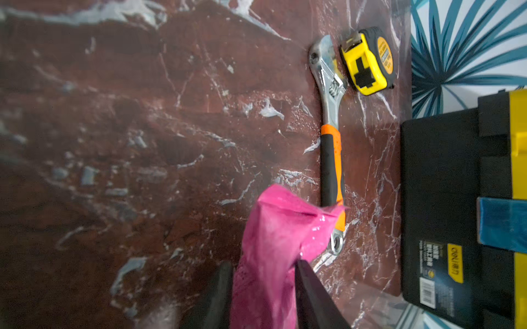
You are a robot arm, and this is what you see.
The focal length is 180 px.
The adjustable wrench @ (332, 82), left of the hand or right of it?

Right

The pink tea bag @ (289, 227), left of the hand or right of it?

Right

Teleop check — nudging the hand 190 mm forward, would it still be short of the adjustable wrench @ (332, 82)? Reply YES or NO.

NO

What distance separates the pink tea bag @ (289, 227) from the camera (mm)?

86 mm

